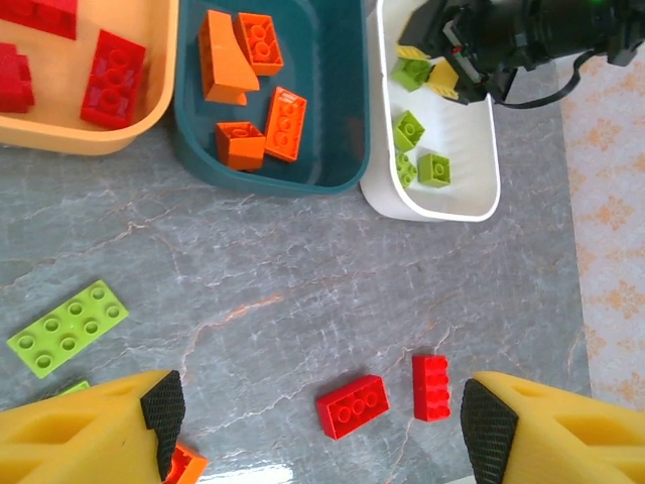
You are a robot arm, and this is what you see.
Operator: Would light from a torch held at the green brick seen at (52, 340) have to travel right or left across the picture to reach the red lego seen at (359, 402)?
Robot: right
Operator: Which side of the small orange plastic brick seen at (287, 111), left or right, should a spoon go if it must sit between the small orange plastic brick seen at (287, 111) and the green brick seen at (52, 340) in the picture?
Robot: left
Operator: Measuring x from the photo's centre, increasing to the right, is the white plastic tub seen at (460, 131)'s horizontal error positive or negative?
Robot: positive
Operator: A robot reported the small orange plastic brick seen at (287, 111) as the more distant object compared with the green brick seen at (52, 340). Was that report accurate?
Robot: yes
